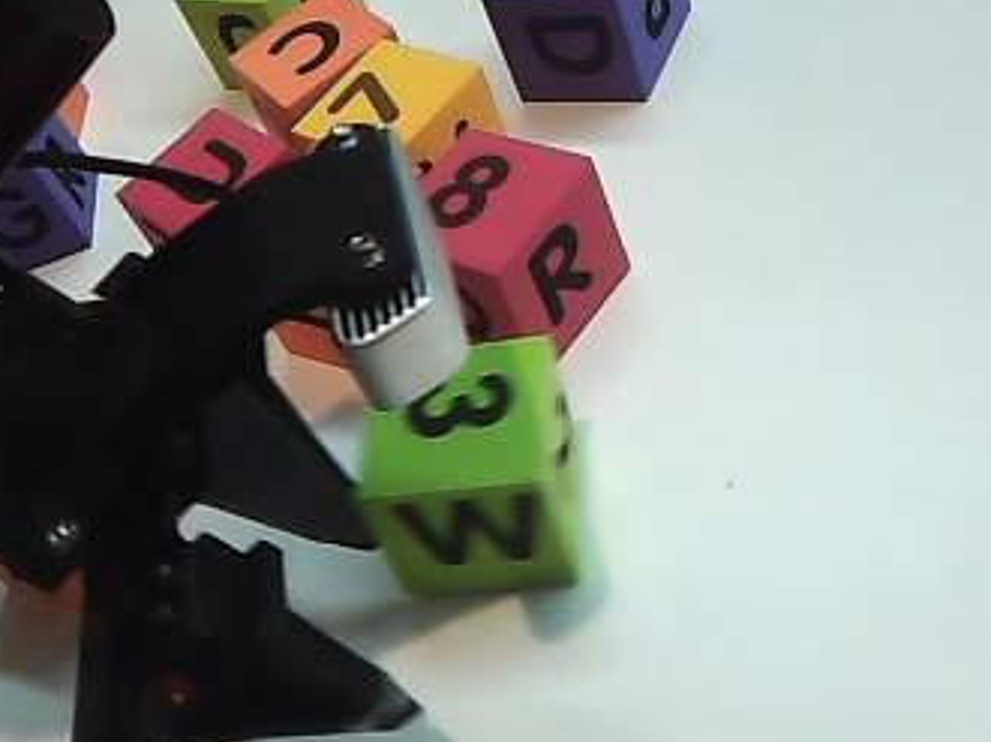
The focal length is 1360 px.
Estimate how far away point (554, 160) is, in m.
0.411
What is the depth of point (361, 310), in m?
0.271
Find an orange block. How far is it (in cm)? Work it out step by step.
Position in the image: (298, 58)
Edge pixels: (252, 98), (361, 4)
Span in the image = √((361 - 252)² + (98 - 4)²) = 144 px
True span ≈ 5.5 cm
Depth = focal length · true span / span in the image = 1360 · 5.5 / 144 = 51.9 cm
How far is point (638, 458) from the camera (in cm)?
39.5
